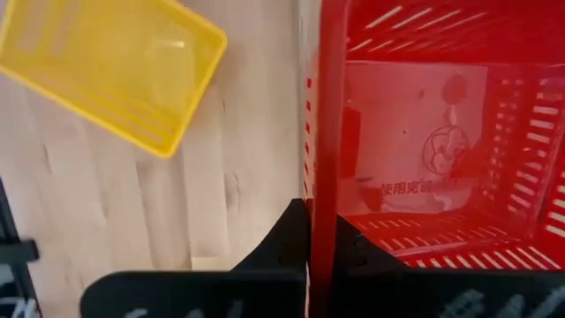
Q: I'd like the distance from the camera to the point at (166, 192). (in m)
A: Estimated at 0.309 m.
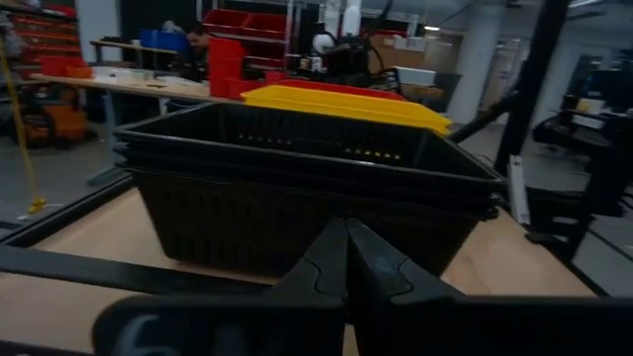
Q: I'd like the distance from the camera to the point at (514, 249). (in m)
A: Estimated at 0.473 m.
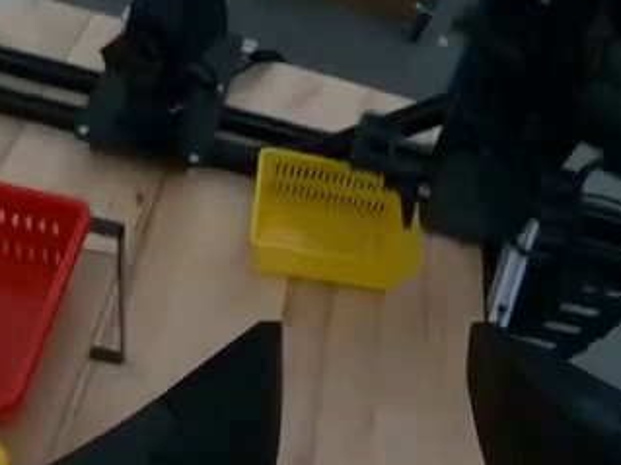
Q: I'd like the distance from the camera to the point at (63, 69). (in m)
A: Estimated at 0.663 m.
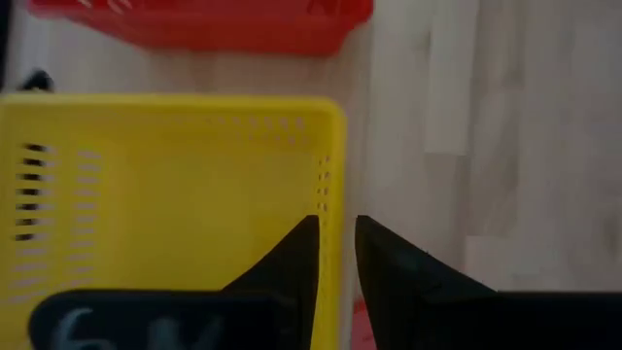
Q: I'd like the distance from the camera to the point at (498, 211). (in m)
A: Estimated at 0.309 m.
